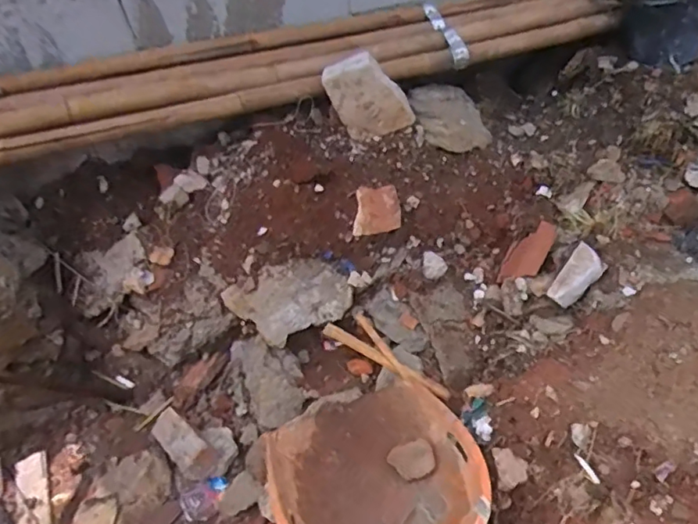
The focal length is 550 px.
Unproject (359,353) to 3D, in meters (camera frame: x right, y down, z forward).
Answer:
(0.027, 0.230, 1.400)

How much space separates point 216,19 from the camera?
59.27 inches

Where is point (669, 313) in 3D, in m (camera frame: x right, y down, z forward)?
(0.730, 0.117, 1.204)

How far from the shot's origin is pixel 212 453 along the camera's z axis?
132.1cm

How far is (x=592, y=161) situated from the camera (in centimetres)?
147.0

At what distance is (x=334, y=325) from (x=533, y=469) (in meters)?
0.568

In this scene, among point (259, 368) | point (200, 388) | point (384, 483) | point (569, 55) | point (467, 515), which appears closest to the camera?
point (467, 515)

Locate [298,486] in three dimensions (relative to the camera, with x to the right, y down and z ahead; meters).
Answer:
(-0.107, 0.478, 1.193)

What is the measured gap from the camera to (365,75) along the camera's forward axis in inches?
54.90

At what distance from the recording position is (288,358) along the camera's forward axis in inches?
54.00

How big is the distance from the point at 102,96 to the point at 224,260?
20.27 inches

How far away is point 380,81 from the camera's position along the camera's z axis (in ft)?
4.581

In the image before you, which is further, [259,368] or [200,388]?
[200,388]

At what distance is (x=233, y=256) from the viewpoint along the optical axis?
1.427 meters

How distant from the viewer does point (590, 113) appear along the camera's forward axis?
154.7 cm

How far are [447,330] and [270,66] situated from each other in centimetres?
83.9

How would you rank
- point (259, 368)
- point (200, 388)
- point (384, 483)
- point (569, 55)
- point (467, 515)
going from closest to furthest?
point (467, 515), point (384, 483), point (259, 368), point (200, 388), point (569, 55)

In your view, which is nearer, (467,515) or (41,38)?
(467,515)

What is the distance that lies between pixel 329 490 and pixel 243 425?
31.6 cm

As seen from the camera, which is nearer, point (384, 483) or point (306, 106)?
point (384, 483)

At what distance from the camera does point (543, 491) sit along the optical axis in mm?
1149

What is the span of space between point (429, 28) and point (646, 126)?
26.32 inches

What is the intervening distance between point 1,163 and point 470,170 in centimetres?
115.8
